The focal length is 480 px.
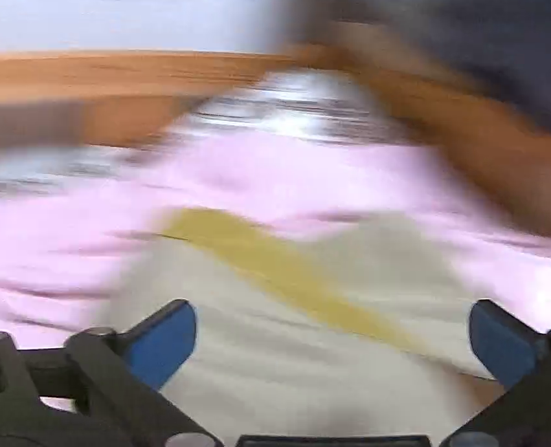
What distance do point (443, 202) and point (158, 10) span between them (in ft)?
1.500

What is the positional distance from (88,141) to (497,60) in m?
0.487

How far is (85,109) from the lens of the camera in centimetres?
55.5

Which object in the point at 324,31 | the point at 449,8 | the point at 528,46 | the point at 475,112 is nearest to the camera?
the point at 528,46

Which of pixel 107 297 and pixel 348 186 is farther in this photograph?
pixel 348 186

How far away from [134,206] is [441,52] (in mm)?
381

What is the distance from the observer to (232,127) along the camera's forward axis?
0.580 meters

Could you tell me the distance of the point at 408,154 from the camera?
1.779 feet

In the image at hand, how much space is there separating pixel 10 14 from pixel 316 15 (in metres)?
0.487

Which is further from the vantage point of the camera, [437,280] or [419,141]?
[419,141]

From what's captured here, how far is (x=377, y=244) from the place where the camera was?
37.3 cm

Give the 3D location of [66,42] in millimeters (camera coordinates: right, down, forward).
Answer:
(-281, -230, 562)

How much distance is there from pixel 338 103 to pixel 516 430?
54.1 cm

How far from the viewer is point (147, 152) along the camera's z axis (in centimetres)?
59.0

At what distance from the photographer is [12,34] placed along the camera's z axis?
516 millimetres

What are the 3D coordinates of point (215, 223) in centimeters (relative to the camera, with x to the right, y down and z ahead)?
(-5.2, 0.0, 42.1)

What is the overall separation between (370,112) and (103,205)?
1.091ft

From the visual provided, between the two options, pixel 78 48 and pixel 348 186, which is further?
pixel 78 48

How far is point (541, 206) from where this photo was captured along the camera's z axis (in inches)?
20.49

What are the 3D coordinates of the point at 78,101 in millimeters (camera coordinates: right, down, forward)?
(-243, -142, 542)

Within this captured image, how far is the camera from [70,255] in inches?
16.01

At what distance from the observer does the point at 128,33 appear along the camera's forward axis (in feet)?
1.983

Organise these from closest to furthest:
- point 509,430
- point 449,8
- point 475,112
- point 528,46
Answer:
point 509,430
point 528,46
point 449,8
point 475,112
